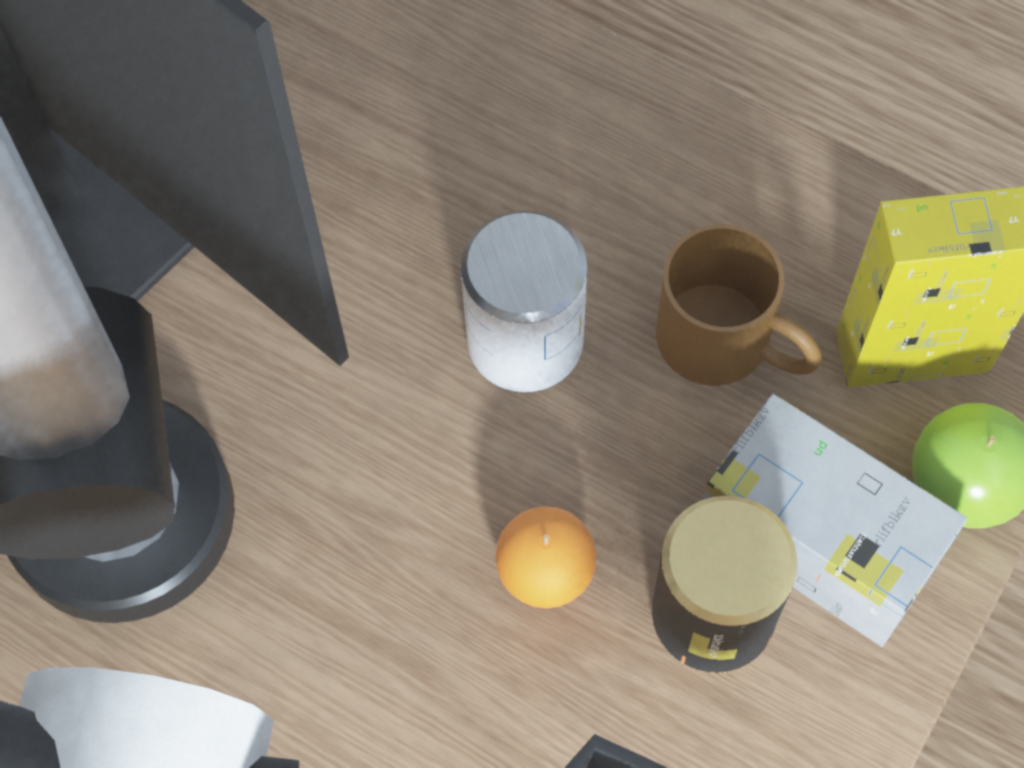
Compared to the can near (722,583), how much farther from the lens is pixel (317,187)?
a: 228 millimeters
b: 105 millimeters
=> a: 228 millimeters
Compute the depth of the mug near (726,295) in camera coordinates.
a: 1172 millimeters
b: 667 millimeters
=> a: 1172 millimeters
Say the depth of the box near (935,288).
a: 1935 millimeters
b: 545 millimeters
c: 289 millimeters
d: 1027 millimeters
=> d: 1027 millimeters
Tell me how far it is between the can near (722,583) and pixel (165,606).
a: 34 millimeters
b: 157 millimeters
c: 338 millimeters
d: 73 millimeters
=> c: 338 millimeters
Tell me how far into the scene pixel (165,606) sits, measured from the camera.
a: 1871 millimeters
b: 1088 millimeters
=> b: 1088 millimeters
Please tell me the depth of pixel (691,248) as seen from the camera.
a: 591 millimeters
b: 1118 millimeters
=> b: 1118 millimeters
